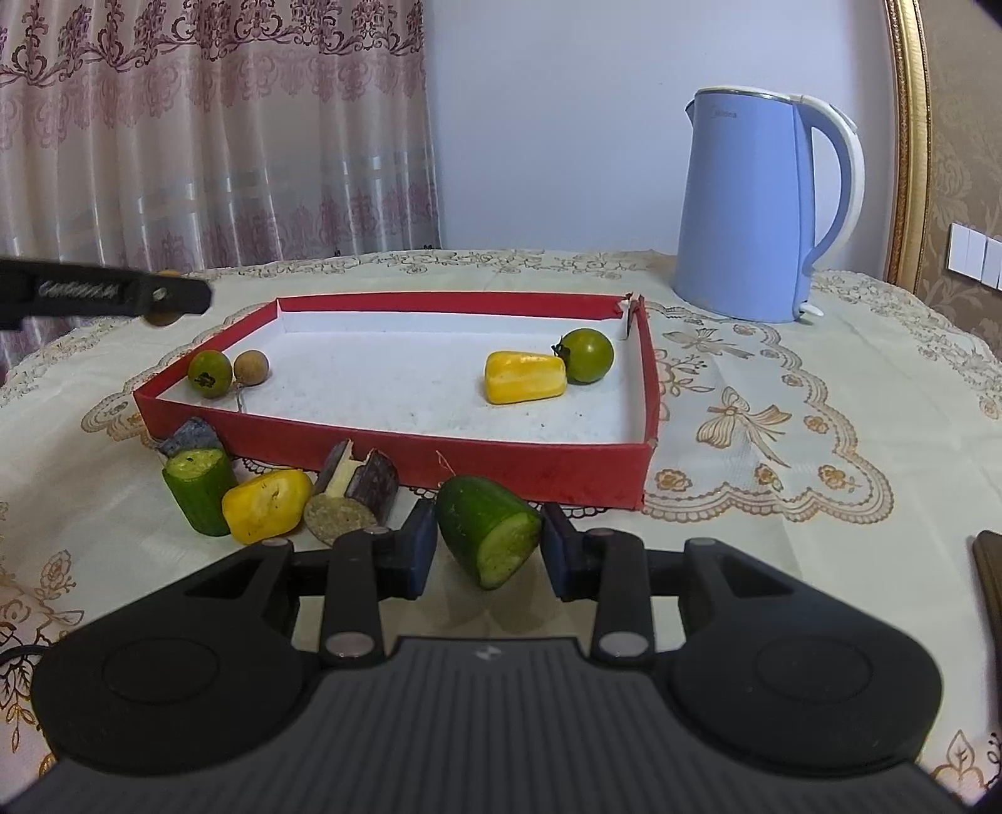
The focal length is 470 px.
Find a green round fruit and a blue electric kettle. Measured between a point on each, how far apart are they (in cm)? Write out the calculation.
Green round fruit: at (586, 351), depth: about 27.6 cm
Blue electric kettle: at (749, 255), depth: about 38.1 cm
Offset in the image plane: about 21.9 cm
Depth offset = 38.1 - 27.6 = 10.5 cm
Straight-line distance = sqrt(offset in the image plane^2 + depth offset^2) = sqrt(21.9^2 + 10.5^2) = 24.3 cm
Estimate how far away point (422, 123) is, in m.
1.239
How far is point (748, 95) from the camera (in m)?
0.313
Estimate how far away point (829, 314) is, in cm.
41.1
